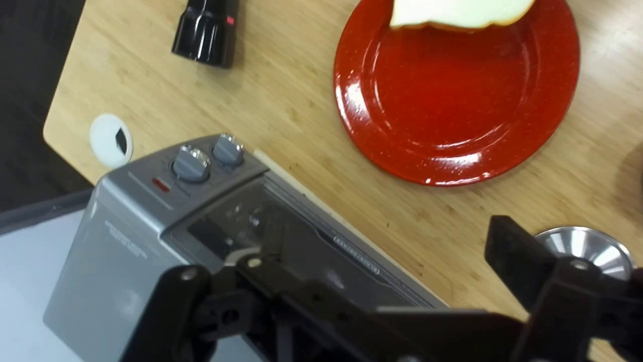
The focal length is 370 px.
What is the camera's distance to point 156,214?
0.32 meters

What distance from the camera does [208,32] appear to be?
46.4 centimetres

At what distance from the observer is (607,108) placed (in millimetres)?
384

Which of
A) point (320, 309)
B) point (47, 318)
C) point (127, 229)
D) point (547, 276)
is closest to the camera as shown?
point (320, 309)

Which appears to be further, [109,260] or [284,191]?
[284,191]

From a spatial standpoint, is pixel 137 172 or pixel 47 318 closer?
pixel 137 172

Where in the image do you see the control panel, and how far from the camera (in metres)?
(214, 176), 0.384 metres

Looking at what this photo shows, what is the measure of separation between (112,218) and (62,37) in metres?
1.97

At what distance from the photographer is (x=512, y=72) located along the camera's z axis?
1.324 ft

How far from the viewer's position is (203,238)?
33.1 cm

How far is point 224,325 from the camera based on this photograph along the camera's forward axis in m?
0.11

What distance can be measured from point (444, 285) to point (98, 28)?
65.5 centimetres

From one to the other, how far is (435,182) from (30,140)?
2378 millimetres

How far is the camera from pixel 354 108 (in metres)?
0.46

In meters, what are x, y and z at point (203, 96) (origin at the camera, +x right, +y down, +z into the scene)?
(-0.177, -0.130, 0.554)

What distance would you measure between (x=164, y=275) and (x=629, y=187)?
469 mm

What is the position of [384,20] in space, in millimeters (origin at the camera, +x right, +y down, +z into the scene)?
(74, -190, 432)

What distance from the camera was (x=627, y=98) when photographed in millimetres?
377
